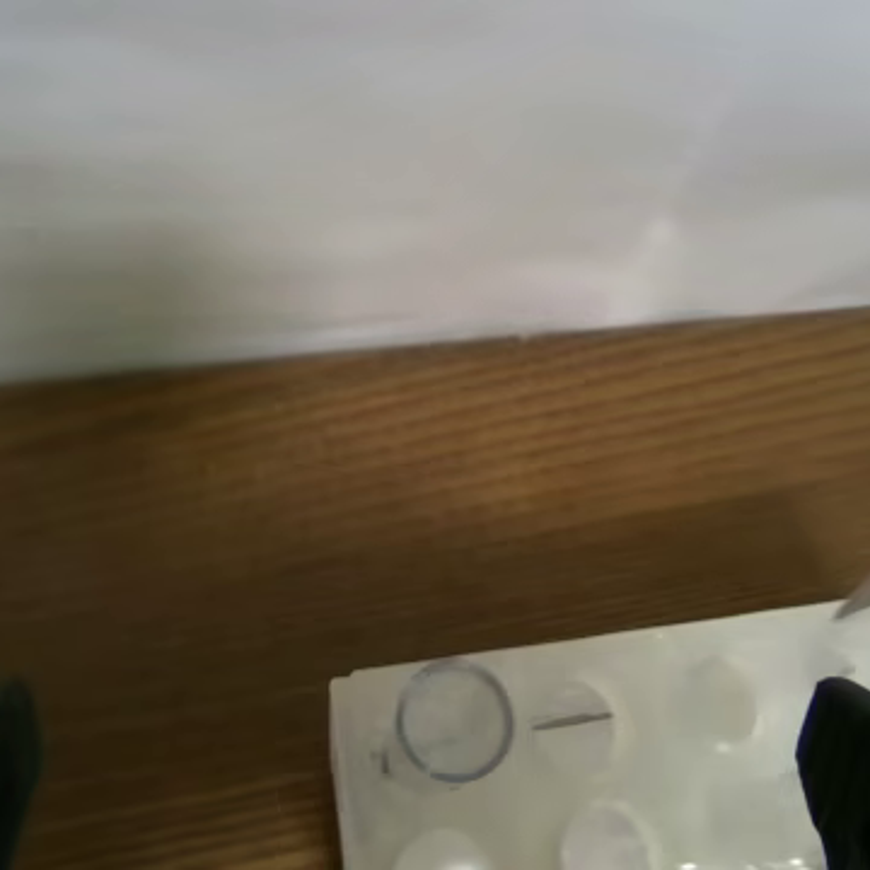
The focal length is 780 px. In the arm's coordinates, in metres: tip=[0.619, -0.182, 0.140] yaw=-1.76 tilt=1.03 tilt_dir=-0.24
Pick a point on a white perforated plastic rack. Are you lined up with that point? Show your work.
White perforated plastic rack: pixel (588, 752)
Where the gripper would land if lowered vertically: (390, 789)
Offset right in the picture ≈ 0.037 m
Offset up in the picture ≈ 0.008 m
Picture right, in the arm's axes = (cos(yaw), sin(yaw)) = (cos(-1.76), sin(-1.76)) = (-0.188, -0.982)
Picture up, in the arm's axes = (-sin(yaw), cos(yaw)) = (0.982, -0.188)
Move = offset right × picture right + offset up × picture up = 0.037 × (-0.188, -0.982) + 0.008 × (0.982, -0.188) = (0.001, -0.038) m
New position = tip + move = (0.619, -0.182) + (0.001, -0.038) = (0.620, -0.220) m
Distance to move = √(0.001² + (-0.038)²) = 0.038 m
Lined up (within 0.02 m)? 0.038 ≥ 0.02, so no
